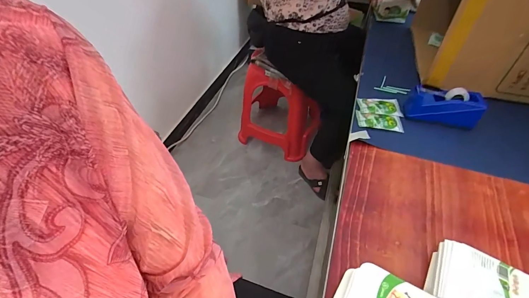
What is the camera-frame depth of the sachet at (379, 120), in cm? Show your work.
Opposite edges: (356, 118), (402, 124)
Real size parallel to the image plane ~ 10.8 cm
Size in pixels = sqrt((402 - 356)**2 + (124 - 118)**2) = 46 px
Focal length ~ 280 px
Depth = focal length * real size / size in pixels = 280 * 10.8 / 46 = 65.7 cm
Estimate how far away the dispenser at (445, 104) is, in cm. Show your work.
Opposite edges: (406, 98), (484, 112)
Real size parallel to the image plane ~ 18.3 cm
Size in pixels = sqrt((484 - 406)**2 + (112 - 98)**2) = 79 px
Depth = focal length * real size / size in pixels = 280 * 18.3 / 79 = 64.9 cm
